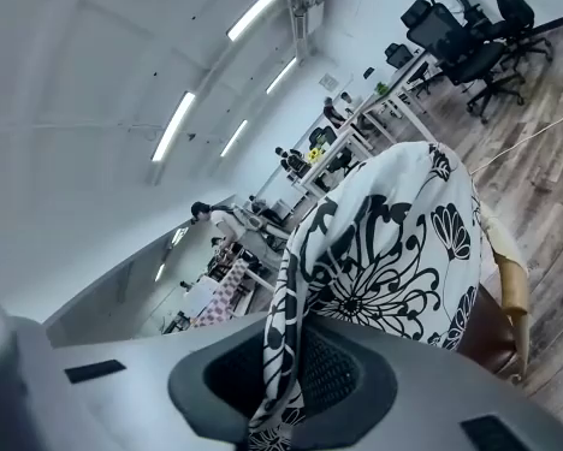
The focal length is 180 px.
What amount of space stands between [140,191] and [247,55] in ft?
13.255

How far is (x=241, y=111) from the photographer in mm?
4952

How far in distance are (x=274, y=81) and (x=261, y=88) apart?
652 millimetres

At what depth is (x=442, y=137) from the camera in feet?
4.623

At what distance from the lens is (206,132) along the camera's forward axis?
4624 mm

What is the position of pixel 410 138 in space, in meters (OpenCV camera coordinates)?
(1.790, -1.206, 2.062)

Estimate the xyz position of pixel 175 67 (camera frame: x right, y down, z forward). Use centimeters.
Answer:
(-186.6, -270.4, 230.8)

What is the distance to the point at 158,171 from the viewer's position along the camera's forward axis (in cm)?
378.9

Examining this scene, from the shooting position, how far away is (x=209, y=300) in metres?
1.808

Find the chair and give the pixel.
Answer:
(508, 283)

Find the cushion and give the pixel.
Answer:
(381, 248)

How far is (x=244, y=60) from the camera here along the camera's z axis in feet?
11.187

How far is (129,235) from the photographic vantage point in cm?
293.1

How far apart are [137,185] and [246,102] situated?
3753mm

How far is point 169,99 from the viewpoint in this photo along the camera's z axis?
2745 mm

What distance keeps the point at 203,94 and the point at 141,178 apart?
239.7cm
